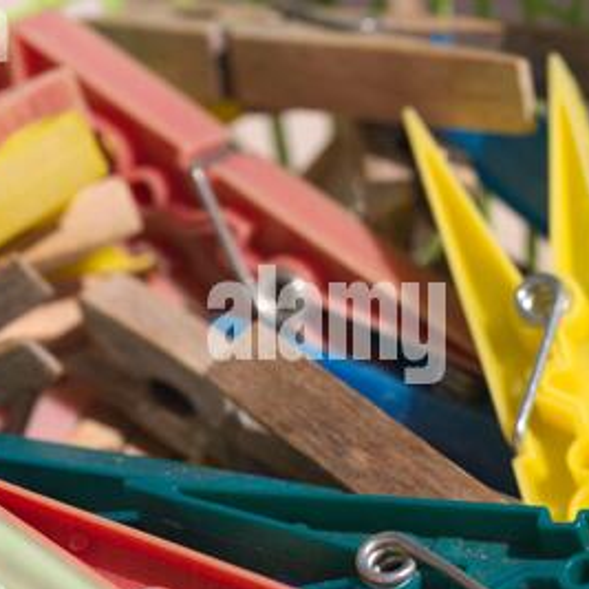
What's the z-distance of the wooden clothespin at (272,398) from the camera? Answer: 27.2 cm
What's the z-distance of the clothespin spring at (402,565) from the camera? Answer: 24.5 cm
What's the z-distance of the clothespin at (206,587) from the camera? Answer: 24.7 cm
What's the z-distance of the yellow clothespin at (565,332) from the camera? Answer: 27.7 cm
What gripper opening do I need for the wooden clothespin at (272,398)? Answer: 0.8 cm
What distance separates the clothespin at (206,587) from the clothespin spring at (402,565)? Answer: 1.9 cm
